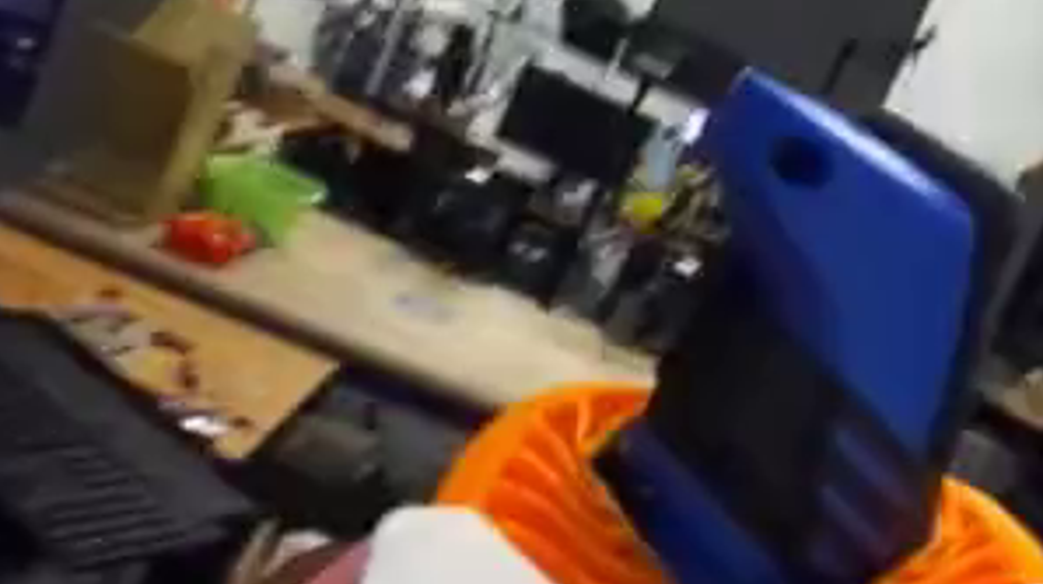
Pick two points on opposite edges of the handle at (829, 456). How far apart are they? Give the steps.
Physical size: about 4.0 cm
Endpoints: (652, 397), (937, 492)
Apparent size = sqrt((937 - 652)^2 + (492 - 397)^2) = 300 px
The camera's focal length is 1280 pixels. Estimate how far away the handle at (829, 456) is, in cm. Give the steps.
Distance from the camera = focal length * physical size / apparent size = 1280 * 4.0 / 300 = 17.1 cm
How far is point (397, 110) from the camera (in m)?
4.568
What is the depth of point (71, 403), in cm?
109.2
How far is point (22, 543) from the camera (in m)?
0.875
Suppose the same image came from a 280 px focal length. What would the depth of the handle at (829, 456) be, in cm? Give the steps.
Distance from the camera = focal length * physical size / apparent size = 280 * 4.0 / 300 = 3.7 cm
